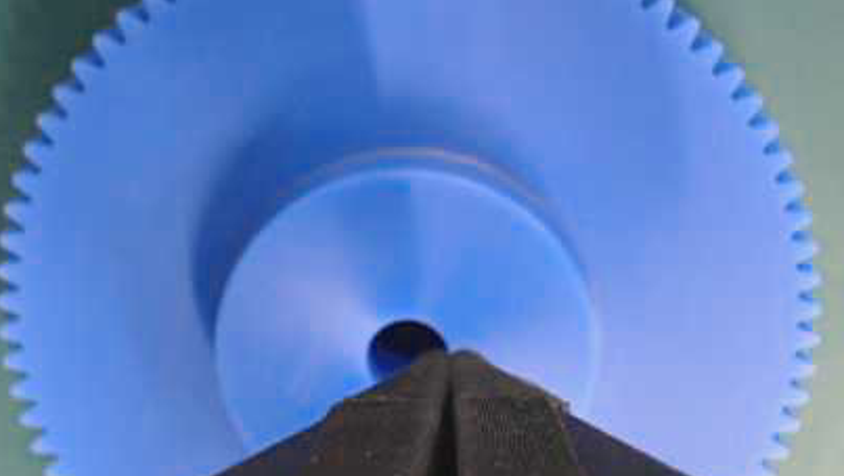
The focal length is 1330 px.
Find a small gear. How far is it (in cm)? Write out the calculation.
Pixel: (409, 229)
Edges: (11, 223), (800, 195)
Span in pixels = √((800 − 11)² + (223 − 195)²) = 789 px
Real span ≈ 12.0 cm
Depth = focal length × real span / span in pixels = 1330 × 12.0 / 789 = 20.2 cm
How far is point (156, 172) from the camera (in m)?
0.199
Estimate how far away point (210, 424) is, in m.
0.212
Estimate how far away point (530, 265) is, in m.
0.196
